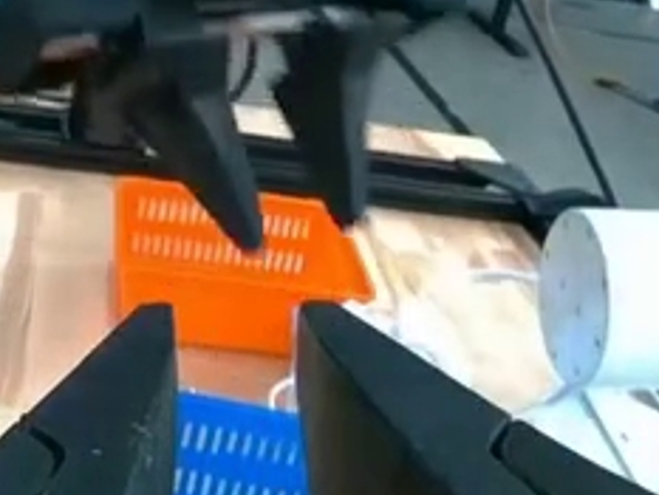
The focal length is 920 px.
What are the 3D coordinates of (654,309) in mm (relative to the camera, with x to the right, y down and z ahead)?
(148, 28, 465)

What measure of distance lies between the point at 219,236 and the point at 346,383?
54.0cm

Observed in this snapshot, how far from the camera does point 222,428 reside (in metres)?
0.42

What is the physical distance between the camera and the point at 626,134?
12.435ft

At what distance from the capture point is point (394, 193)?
31.18 inches

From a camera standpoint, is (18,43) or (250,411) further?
(250,411)

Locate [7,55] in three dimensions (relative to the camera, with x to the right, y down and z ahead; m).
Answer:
(-0.102, -0.061, 0.279)

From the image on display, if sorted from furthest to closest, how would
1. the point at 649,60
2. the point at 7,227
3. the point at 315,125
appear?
1. the point at 649,60
2. the point at 7,227
3. the point at 315,125

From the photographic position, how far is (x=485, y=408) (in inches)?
3.24

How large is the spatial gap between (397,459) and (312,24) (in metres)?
0.28

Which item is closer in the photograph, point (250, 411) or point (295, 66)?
point (295, 66)

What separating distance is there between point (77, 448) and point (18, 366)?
0.45 m

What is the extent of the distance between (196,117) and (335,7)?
0.07m

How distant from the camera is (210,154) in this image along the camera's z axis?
30.9 cm

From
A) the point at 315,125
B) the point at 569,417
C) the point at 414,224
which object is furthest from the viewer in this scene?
the point at 414,224

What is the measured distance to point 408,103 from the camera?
3513mm

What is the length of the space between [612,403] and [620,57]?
4336 millimetres

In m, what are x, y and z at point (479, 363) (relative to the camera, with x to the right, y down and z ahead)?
(0.092, 0.073, 0.617)

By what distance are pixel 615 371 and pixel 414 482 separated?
42.5cm

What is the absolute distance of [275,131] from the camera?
85.3 cm

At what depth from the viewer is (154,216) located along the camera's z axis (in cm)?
60.3

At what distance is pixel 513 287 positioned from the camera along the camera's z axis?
721 mm

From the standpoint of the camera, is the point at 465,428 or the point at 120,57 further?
the point at 120,57
